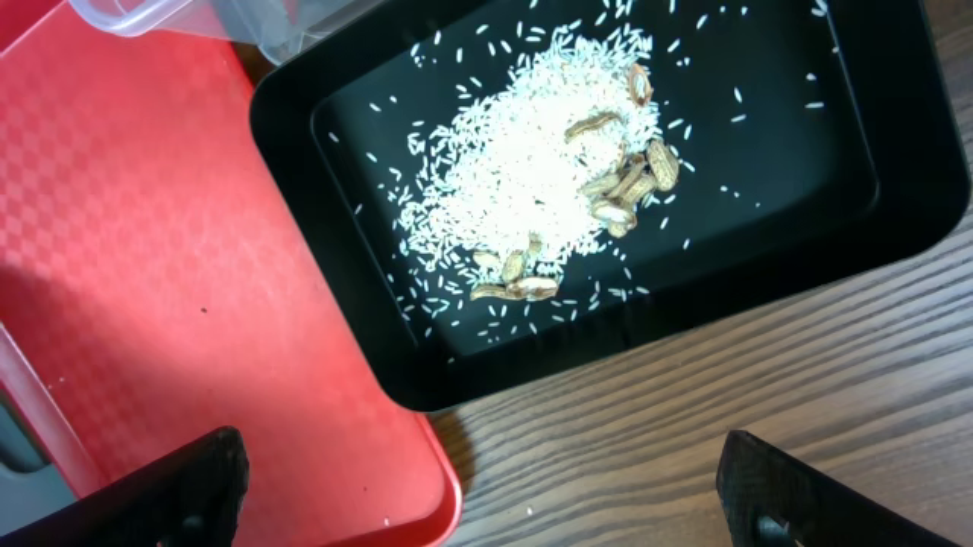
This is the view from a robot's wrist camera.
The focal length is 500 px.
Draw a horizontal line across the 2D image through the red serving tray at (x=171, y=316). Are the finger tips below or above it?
below
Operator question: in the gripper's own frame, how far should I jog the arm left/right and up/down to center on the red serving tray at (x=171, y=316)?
left by 8 inches / down by 4 inches
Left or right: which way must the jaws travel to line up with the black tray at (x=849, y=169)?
right
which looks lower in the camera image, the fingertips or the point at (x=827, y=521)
the point at (x=827, y=521)
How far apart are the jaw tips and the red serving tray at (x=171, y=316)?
roughly 12 inches
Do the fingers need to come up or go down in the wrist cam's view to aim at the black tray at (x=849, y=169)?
up
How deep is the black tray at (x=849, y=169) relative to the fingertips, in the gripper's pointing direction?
roughly 6 inches
